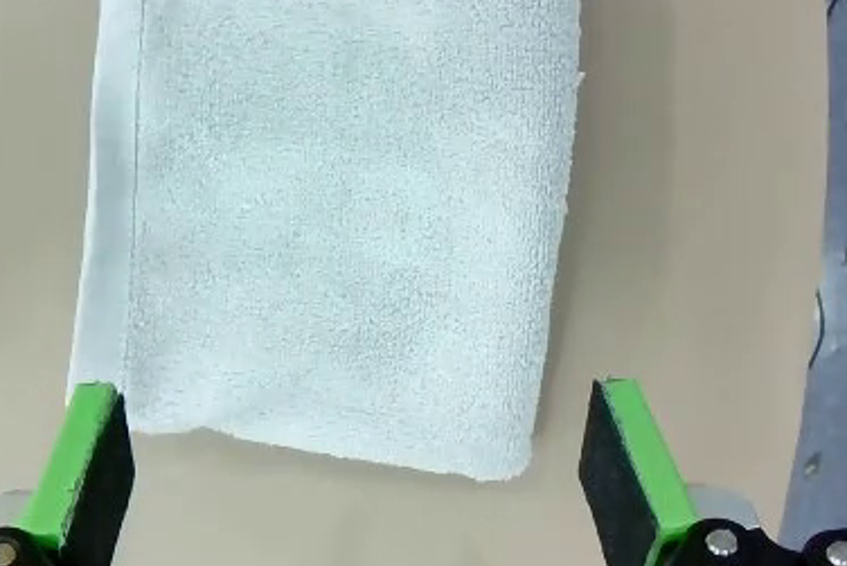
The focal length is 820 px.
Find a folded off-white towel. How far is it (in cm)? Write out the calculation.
Pixel: (339, 217)
Edge pixels: (90, 164), (566, 204)
Span in the image = √((566 − 90)² + (204 − 164)²) = 478 px
Physical span ≈ 16.2 cm
Distance from the camera = focal length × physical span / span in the image = 820 × 16.2 / 478 = 27.8 cm
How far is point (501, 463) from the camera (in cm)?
26.7
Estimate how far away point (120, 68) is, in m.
0.283
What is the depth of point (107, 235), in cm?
27.6
